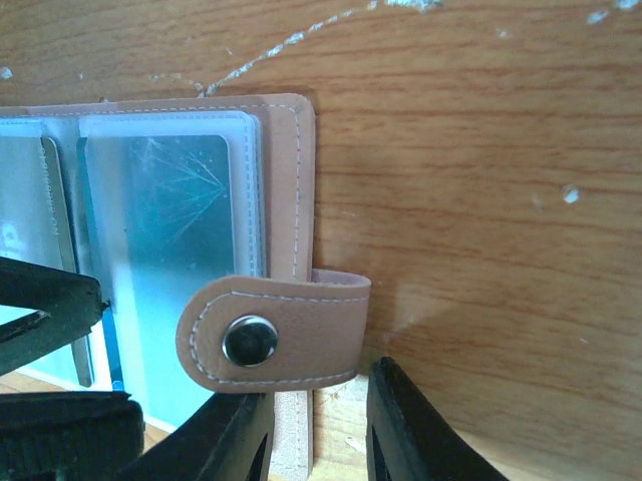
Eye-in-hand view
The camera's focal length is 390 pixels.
What's the camera depth reading for the point at 269,420?
[A] 93 millimeters
[B] 28 millimeters
[C] 172 millimeters
[D] 51 millimeters
A

is the point at 575,45 more distant from the lens than the point at 85,230
[A] No
[B] Yes
A

How far from the camera would you say the point at 151,312 is?
[A] 111 millimeters
[B] 213 millimeters
A

